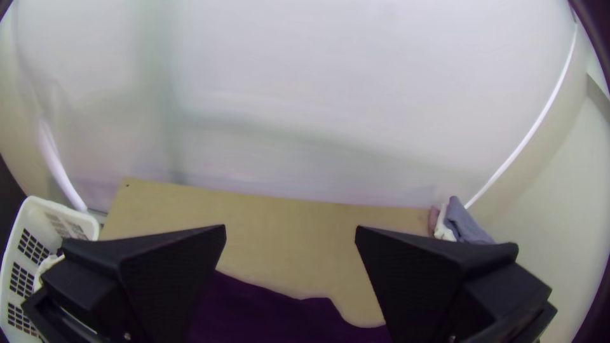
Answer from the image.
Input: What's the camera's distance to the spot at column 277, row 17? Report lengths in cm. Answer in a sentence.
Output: From where the picture was taken, the spot at column 277, row 17 is about 31.1 centimeters away.
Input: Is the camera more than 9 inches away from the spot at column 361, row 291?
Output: Yes.
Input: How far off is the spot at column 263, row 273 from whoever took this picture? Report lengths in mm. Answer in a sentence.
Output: The range from the camera to the spot at column 263, row 273 is 416 millimeters.
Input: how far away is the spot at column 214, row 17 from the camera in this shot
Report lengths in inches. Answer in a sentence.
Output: The camera is separated from the spot at column 214, row 17 by 11.5 inches.
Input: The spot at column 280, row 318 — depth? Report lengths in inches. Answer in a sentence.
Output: The distance from the camera to the spot at column 280, row 318 is 14.0 inches.
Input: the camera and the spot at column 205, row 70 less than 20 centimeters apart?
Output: No.
